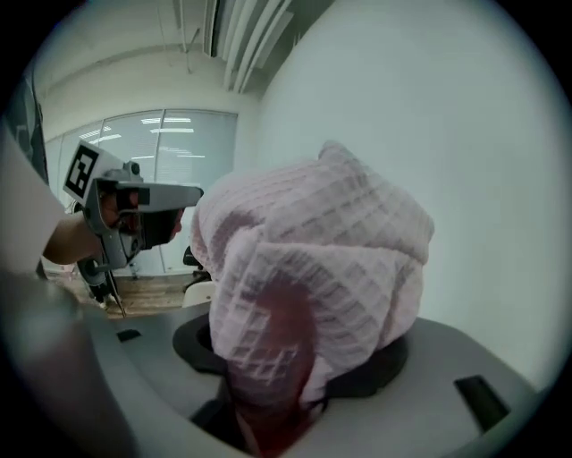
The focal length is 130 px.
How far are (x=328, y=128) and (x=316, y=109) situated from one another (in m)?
0.173

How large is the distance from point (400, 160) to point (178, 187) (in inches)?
19.60

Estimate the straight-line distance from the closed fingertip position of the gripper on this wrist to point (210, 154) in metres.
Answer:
2.059

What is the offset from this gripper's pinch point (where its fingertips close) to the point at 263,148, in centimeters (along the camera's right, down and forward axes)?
(-26.7, -95.8, 128.9)

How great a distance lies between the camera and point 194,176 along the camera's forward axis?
5.038 feet

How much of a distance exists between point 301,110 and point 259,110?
136.6cm

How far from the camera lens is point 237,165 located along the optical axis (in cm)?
170.4

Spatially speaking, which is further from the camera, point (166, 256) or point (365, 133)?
point (166, 256)

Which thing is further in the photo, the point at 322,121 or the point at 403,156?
the point at 322,121

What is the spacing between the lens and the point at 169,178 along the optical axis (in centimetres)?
139.2

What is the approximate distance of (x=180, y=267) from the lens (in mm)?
1653

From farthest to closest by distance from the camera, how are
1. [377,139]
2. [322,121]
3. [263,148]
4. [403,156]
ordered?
[263,148], [322,121], [377,139], [403,156]

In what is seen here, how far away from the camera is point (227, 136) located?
61.67 inches

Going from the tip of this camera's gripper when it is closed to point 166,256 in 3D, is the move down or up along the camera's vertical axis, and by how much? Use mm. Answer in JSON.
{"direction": "down", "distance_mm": 345}

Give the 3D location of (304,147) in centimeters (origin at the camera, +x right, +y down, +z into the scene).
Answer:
(9.6, -46.1, 69.5)

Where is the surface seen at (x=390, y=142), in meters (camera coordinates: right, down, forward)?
(0.307, -0.257, 0.306)

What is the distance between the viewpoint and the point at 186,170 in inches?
57.80

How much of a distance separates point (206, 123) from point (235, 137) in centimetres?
46.1

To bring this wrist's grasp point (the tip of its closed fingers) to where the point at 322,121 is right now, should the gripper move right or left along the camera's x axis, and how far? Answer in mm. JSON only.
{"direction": "right", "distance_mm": 175}

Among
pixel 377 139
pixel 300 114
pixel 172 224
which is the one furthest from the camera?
pixel 300 114

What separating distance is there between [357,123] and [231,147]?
1.779 meters

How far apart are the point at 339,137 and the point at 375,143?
0.174 metres

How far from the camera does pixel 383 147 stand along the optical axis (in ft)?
1.080

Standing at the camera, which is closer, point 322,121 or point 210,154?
point 322,121

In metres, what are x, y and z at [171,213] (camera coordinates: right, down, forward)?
(-0.166, -0.022, 0.157)

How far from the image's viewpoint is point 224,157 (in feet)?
5.369

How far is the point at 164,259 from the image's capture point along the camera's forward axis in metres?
1.527
